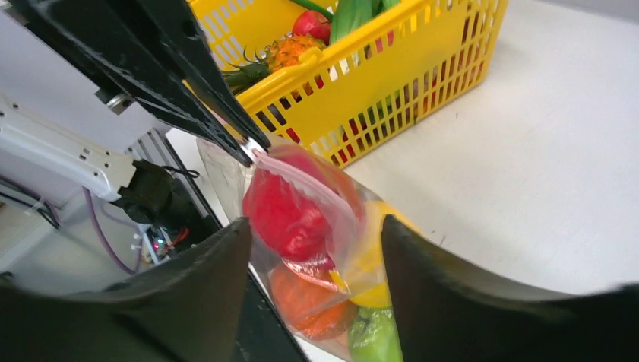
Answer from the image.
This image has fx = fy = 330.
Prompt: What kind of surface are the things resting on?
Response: A plain white tabletop

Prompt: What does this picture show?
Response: A black robot gripper is at a clear plastic bag of colorful produce-like items, next to a yellow basket holding more of them on a white surface.

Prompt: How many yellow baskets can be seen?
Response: One

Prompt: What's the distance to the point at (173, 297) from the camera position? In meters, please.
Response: approx. 0.069 metres

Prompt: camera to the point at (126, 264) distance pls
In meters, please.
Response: approx. 0.615 metres

